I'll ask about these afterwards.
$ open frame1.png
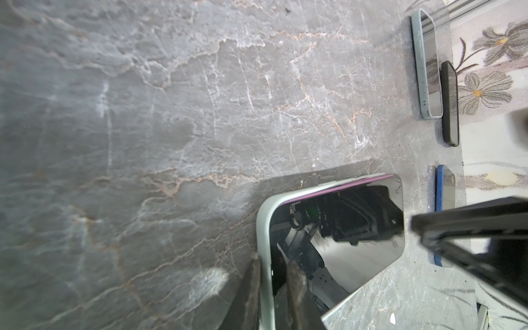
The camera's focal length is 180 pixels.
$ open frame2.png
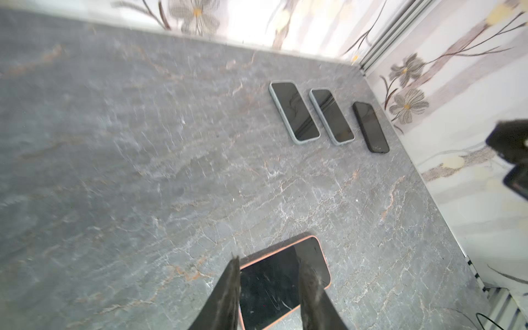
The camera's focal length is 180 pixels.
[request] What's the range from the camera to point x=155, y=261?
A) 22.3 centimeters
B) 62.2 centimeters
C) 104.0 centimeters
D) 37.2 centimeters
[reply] A
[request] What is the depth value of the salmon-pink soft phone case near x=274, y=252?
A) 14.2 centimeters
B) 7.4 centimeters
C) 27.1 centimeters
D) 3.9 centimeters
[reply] C
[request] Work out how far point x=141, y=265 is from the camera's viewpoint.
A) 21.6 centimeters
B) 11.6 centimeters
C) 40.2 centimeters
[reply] A
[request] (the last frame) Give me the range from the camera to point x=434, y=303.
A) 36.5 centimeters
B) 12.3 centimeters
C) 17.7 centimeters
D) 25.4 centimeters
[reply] A
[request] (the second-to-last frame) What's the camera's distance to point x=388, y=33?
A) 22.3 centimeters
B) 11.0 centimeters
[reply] A
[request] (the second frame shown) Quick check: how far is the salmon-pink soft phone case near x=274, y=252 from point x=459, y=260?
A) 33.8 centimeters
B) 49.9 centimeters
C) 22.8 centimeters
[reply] B
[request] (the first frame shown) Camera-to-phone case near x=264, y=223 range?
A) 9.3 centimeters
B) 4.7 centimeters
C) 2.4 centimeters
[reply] A
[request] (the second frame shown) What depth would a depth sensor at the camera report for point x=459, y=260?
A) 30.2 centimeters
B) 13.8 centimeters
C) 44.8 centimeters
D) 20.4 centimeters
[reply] C
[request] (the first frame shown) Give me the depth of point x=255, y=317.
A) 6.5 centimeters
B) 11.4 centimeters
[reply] A
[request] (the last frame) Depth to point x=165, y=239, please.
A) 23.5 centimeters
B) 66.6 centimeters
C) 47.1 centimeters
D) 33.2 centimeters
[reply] A
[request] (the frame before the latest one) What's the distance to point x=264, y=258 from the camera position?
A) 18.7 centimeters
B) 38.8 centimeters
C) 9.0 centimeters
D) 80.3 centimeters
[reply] C
